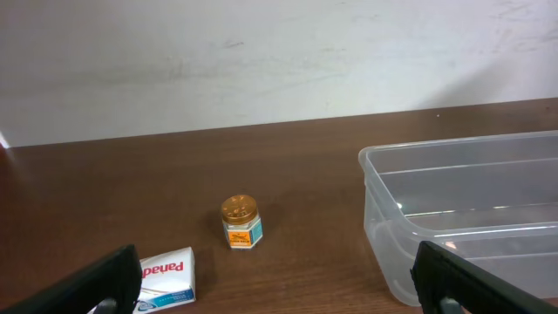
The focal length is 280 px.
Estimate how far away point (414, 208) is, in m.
0.333
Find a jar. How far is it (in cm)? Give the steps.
Position in the image: (239, 208)
Endpoints: (236, 195), (247, 248)
Span in the image = √((247 − 236)² + (248 − 195)²) = 54 px
Real span ≈ 5.9 cm
Distance from the camera = focal length × real span / span in the image = 280 × 5.9 / 54 = 30.6 cm
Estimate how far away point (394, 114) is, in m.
0.617
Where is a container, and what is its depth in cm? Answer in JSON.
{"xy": [462, 193], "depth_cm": 32.6}
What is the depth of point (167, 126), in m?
0.613
